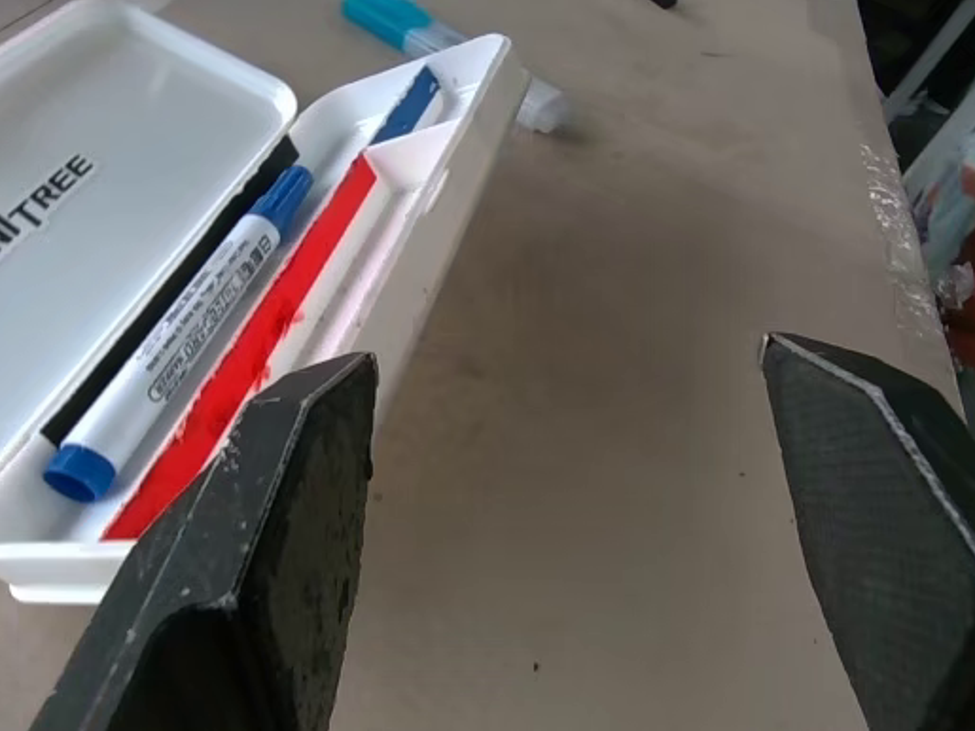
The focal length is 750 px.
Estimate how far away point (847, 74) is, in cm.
43.9
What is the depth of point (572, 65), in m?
0.364
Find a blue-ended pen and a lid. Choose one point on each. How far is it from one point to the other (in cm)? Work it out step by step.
Blue-ended pen: pixel (89, 461), depth: about 16.0 cm
Lid: pixel (72, 161), depth: about 21.8 cm
Gap across the image: about 8.7 cm
Depth gap = 21.8 - 16.0 = 5.8 cm
Straight-line distance = sqrt(gap across the image^2 + depth gap^2) = sqrt(8.7^2 + 5.8^2) = 10.5 cm
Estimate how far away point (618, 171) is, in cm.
31.3
